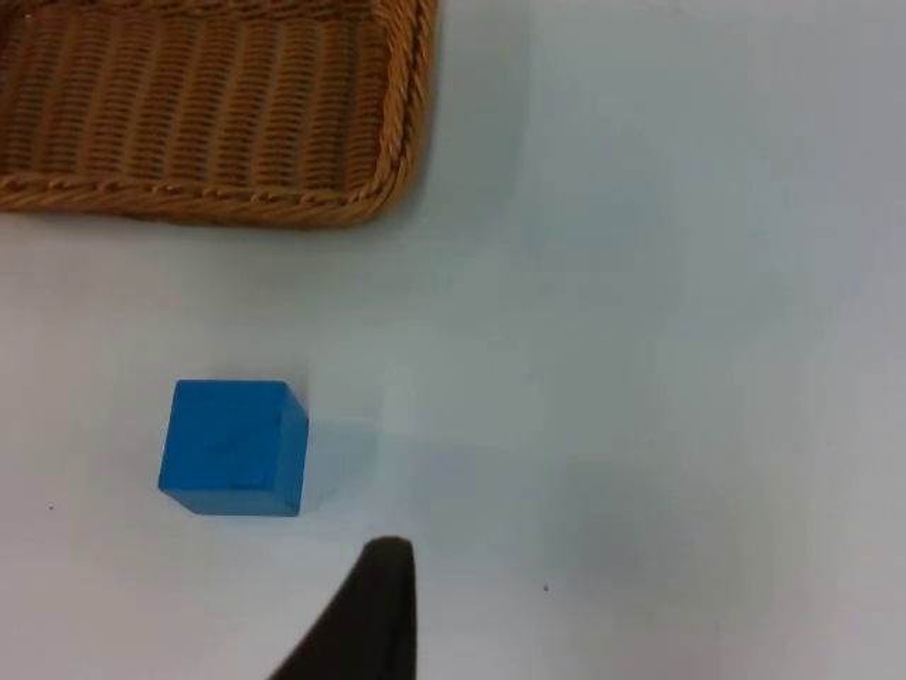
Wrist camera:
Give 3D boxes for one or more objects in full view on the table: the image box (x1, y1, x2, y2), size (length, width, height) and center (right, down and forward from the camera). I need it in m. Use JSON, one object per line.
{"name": "blue cube", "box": [159, 380, 309, 516], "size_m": [0.051, 0.051, 0.051], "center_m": [-0.094, 0.052, 0.388]}

